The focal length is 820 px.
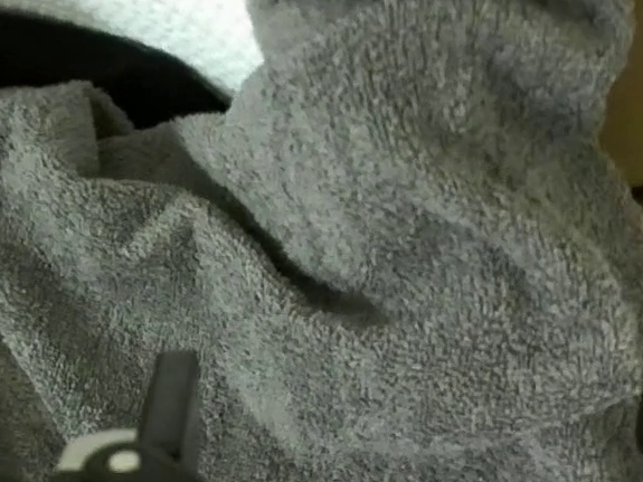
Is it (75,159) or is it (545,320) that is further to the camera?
(75,159)

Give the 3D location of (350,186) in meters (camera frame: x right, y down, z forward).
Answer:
(0.008, -0.016, 0.244)

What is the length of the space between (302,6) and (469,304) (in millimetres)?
99

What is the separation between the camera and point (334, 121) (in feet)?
0.761

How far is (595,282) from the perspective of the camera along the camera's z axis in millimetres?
239

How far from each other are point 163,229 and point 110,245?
0.90 inches

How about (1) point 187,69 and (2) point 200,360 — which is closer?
(2) point 200,360

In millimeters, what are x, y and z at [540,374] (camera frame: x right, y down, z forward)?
(65, 40, 248)

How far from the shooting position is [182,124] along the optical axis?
1.138 feet

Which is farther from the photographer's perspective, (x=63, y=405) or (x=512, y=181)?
(x=63, y=405)

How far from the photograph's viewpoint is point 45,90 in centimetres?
34.1

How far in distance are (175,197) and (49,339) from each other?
7.8 centimetres

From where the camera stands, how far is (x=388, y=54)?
0.739 feet

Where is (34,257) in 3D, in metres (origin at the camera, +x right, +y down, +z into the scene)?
(-0.120, 0.007, 0.335)

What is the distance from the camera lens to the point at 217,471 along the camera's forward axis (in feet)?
1.065

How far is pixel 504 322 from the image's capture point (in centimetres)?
24.7

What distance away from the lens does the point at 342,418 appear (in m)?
0.284

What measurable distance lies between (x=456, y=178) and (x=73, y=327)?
0.181m

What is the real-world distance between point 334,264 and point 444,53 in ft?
0.248

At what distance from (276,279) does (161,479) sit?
0.565 ft

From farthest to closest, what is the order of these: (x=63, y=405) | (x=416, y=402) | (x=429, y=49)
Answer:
(x=63, y=405), (x=416, y=402), (x=429, y=49)

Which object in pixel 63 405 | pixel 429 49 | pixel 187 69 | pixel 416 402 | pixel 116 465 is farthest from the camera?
pixel 187 69

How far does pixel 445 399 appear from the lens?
9.98 inches
